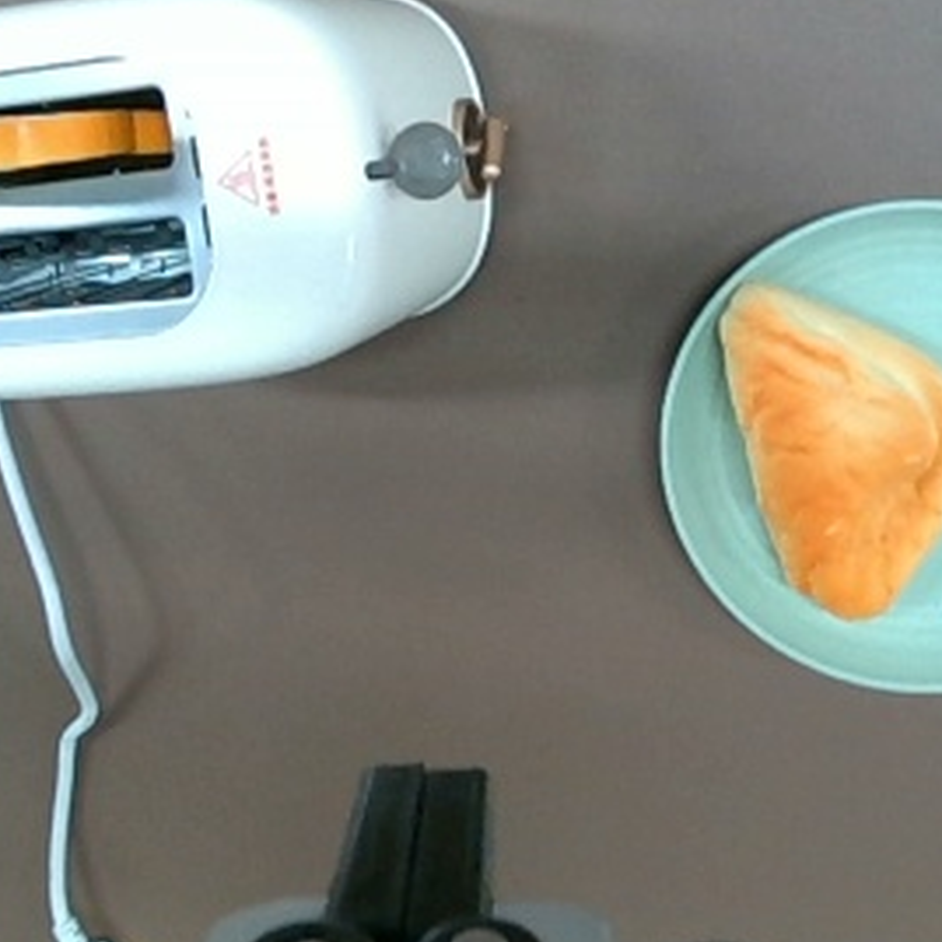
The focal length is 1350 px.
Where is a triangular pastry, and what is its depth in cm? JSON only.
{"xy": [863, 432], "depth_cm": 50.3}
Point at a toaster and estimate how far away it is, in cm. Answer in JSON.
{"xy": [162, 187], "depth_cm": 43.2}
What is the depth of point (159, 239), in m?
0.443
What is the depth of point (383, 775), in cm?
15.0
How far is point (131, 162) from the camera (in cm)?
44.7
